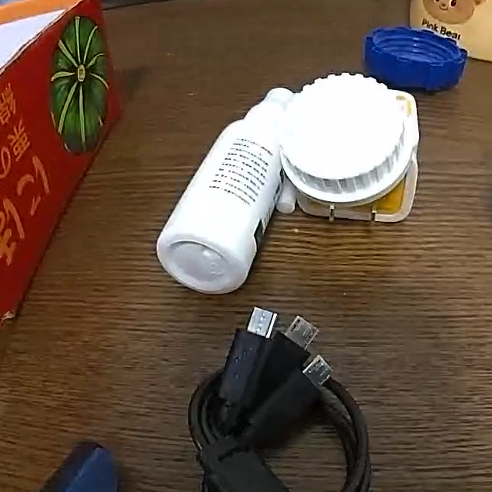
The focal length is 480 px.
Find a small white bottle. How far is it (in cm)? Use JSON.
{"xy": [213, 232], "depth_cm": 12.9}
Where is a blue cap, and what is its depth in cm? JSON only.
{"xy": [403, 57], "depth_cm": 20.7}
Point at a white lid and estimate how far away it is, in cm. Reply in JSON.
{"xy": [351, 134], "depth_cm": 12.7}
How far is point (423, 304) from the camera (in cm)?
14.5
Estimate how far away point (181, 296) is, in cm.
14.6
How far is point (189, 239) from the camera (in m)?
0.13
